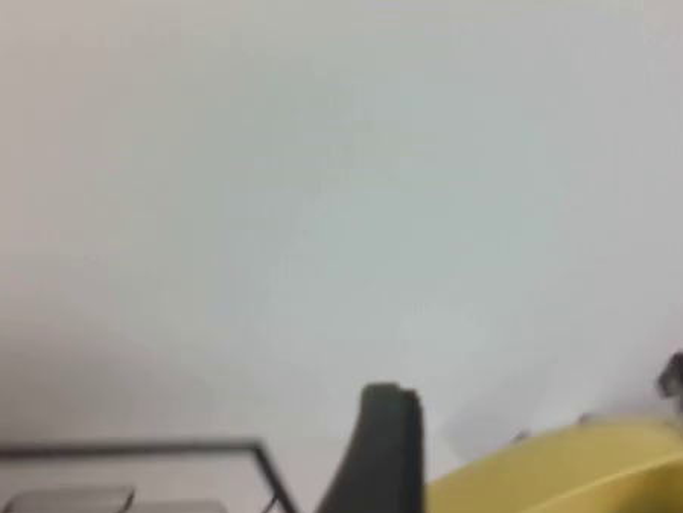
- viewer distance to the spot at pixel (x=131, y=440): 64.3 centimeters.
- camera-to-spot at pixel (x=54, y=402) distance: 59.2 centimeters.
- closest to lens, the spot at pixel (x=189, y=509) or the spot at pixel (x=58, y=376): The spot at pixel (x=58, y=376).
